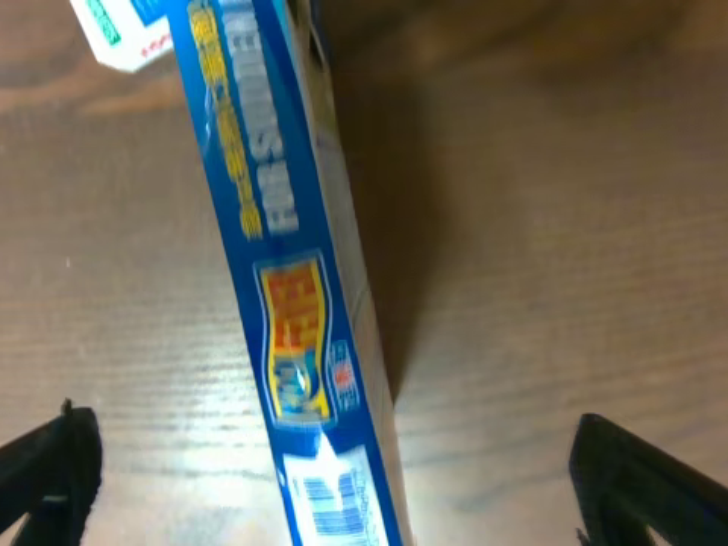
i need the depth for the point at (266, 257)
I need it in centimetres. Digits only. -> 9
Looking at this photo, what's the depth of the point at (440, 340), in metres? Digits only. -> 0.20
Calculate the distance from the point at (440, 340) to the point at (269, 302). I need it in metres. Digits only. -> 0.12
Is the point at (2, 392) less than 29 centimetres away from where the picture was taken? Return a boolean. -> true
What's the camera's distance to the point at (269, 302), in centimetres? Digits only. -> 9
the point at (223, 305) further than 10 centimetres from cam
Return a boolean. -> true
